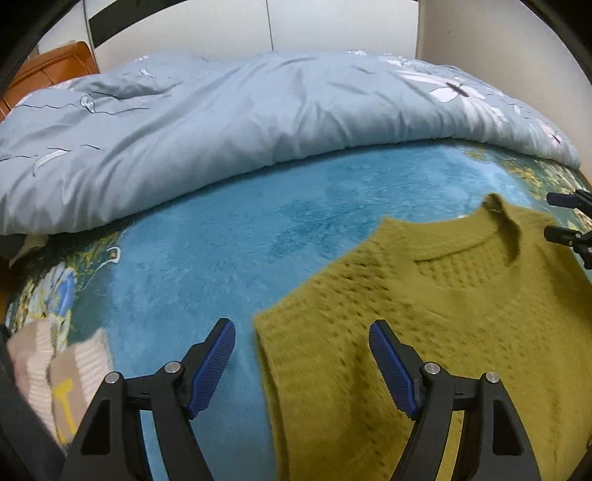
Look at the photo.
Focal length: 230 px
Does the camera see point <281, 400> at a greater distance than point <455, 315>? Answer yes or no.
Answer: no
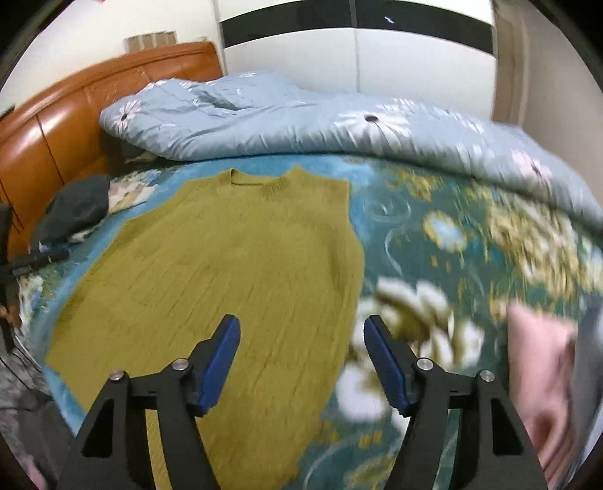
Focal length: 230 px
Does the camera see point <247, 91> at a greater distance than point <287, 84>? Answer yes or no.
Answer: no
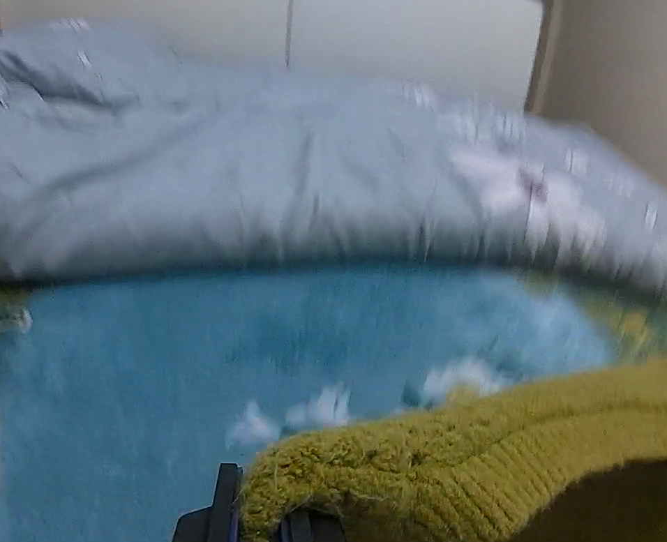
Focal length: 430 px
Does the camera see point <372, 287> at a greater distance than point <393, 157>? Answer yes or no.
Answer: no
